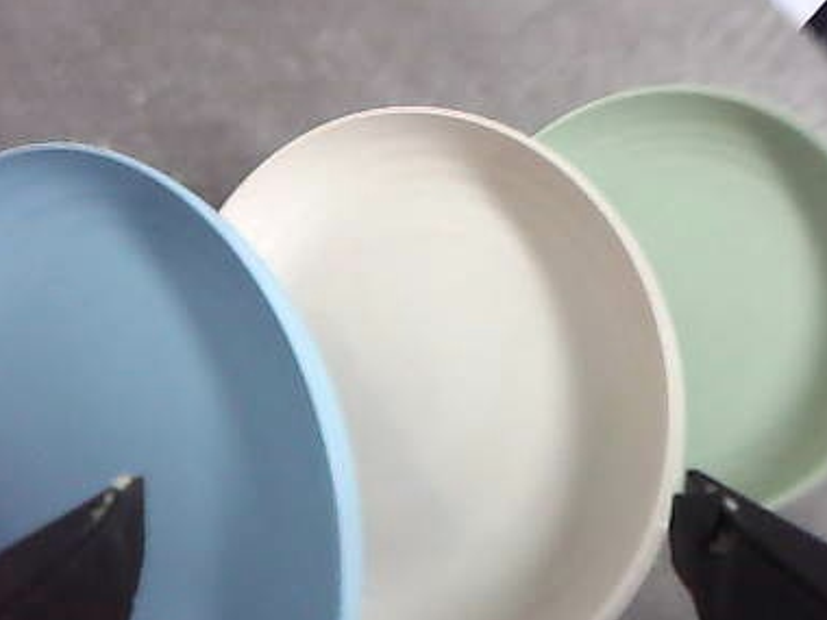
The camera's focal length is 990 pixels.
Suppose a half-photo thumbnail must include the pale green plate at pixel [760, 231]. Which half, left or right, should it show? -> Right.
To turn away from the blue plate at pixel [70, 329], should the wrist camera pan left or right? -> Right.
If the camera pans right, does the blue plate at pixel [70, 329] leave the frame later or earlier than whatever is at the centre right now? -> Earlier.
